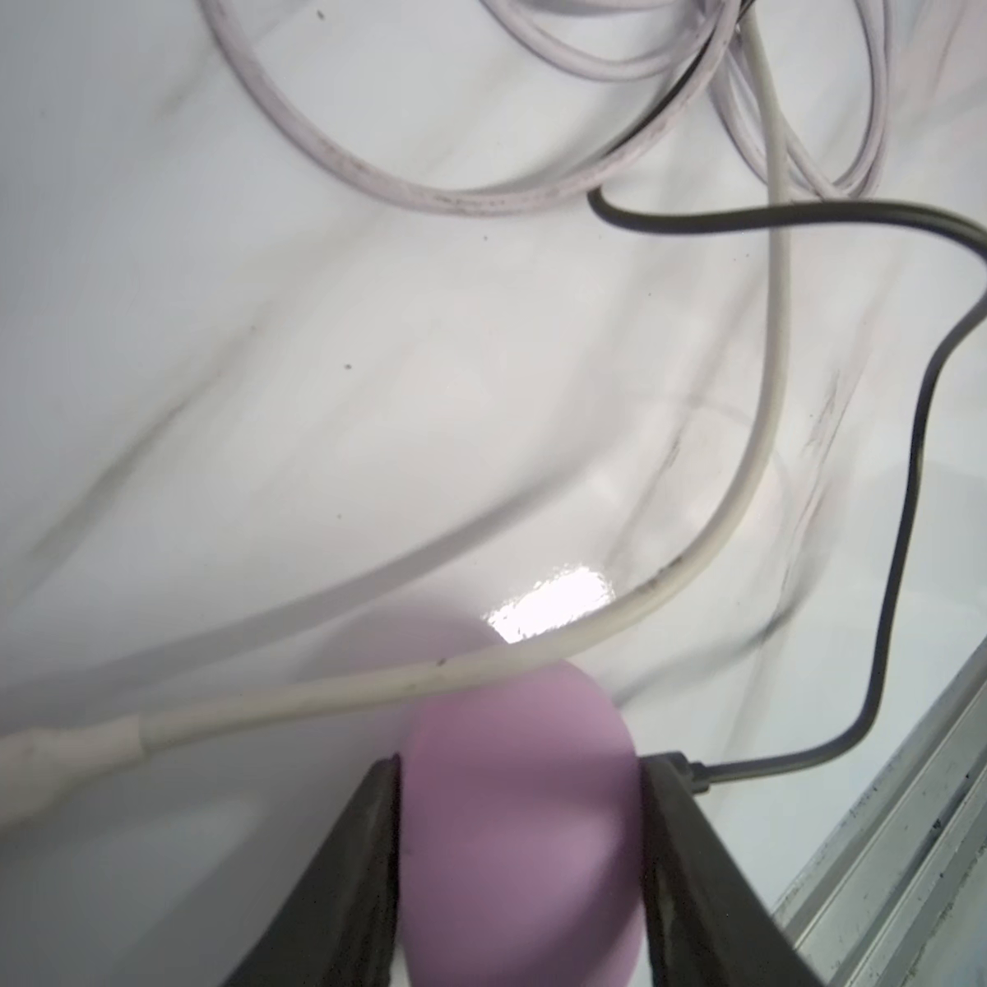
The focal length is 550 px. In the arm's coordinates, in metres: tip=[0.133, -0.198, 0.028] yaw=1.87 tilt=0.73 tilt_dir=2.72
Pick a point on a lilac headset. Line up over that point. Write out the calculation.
Lilac headset: pixel (513, 862)
Where the gripper would land: (526, 794)
Error right in the image: about -0.012 m
Error up in the image: about -0.001 m
Image right, in the arm's axes = (cos(yaw), sin(yaw)) = (cos(1.87), sin(1.87)) = (-0.295, 0.956)
Image up, in the arm's axes = (-sin(yaw), cos(yaw)) = (-0.956, -0.295)
Move = error right * image right + error up * image up = -0.012 * (-0.295, 0.956) + (-0.001) * (-0.956, -0.295) = (0.004, -0.011) m
Goal = tip + move = (0.133, -0.198) + (0.004, -0.011) = (0.137, -0.209) m
Distance to move = sqrt(0.004^2 + (-0.011)^2) = 0.012 m
Lined up before moving (within 0.02 m)? 0.012 < 0.02, so yes
